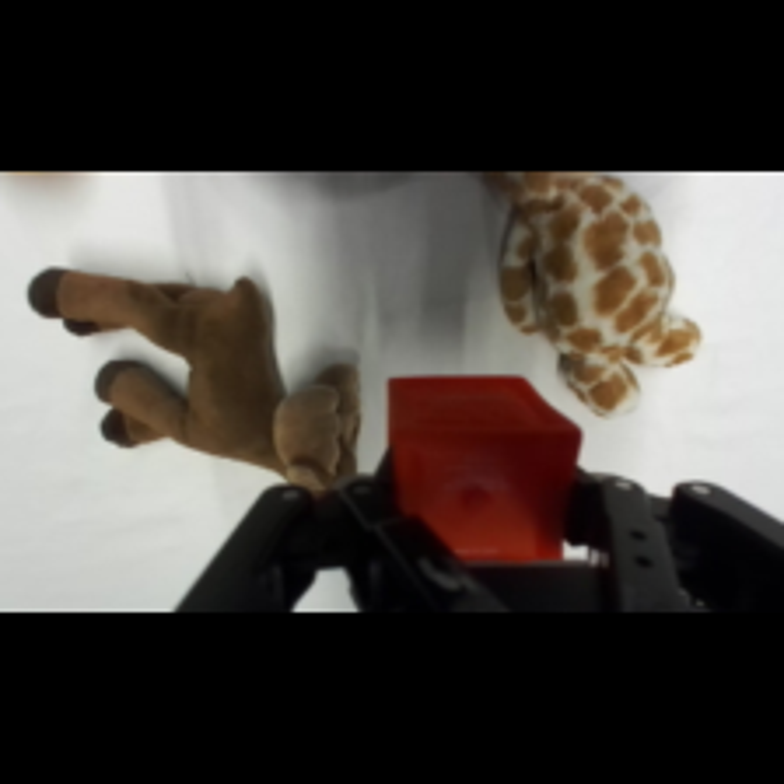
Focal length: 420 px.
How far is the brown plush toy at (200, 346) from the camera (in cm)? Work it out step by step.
Real size ≈ 9.7 cm
Opposite edges: (179, 440), (213, 290)
Size in pixels = sqrt((213 - 179)^2 + (440 - 290)^2) = 154 px
Distance = focal length * real size / size in pixels = 420 * 9.7 / 154 = 26.5 cm
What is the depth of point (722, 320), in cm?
30.4
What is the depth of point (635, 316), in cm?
24.1
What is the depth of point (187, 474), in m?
0.33
